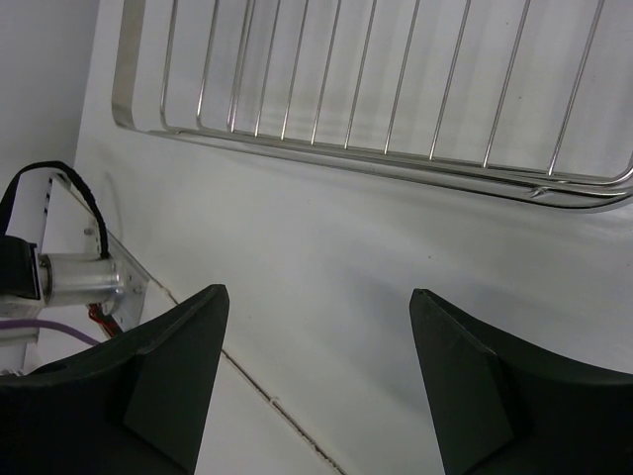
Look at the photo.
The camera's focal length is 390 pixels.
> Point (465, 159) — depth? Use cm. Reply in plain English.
Looks like 22.1 cm.
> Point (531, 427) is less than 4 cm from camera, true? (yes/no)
no
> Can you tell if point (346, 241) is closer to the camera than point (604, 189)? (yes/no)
no
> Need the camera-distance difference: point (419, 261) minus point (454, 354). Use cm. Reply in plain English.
Depth difference is 13.6 cm.
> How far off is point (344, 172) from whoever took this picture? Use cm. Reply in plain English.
Estimated at 27.7 cm.
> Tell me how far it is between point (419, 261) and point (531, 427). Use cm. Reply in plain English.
17.6 cm or so.
